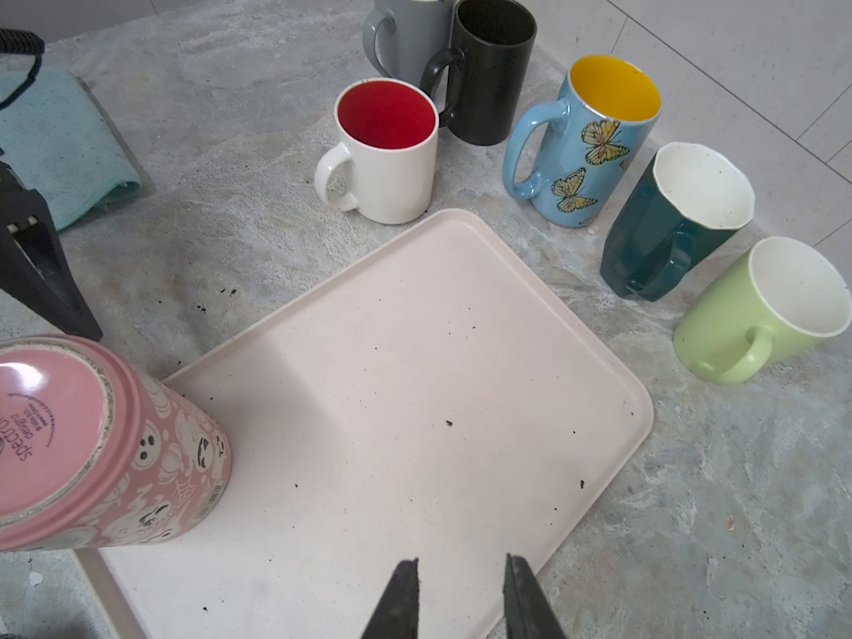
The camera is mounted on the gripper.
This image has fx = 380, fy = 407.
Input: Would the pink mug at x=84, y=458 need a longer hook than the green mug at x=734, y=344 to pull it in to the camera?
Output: no
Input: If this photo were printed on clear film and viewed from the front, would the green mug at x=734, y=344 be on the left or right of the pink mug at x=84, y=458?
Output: right
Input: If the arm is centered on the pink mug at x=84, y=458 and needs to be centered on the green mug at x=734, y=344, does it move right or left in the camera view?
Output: right
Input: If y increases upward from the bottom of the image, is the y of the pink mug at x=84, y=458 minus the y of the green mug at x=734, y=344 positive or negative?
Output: negative
